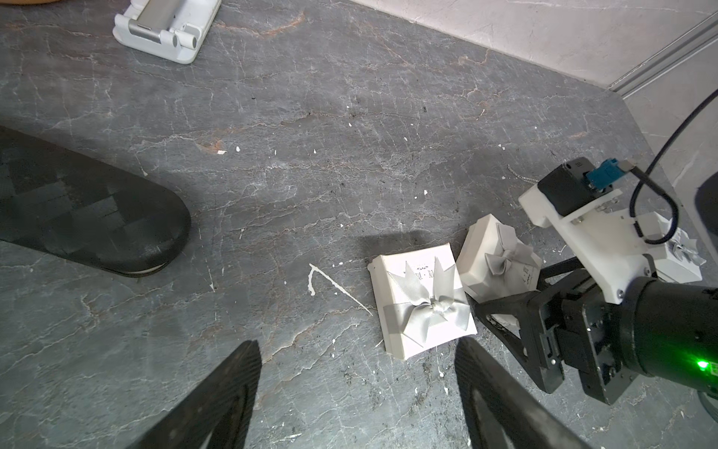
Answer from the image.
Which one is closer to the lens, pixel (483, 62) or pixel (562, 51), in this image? pixel (483, 62)
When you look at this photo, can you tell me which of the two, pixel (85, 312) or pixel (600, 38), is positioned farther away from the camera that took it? pixel (600, 38)
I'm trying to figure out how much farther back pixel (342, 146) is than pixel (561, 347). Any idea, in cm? 10.1cm
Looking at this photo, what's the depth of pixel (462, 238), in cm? 29.0cm
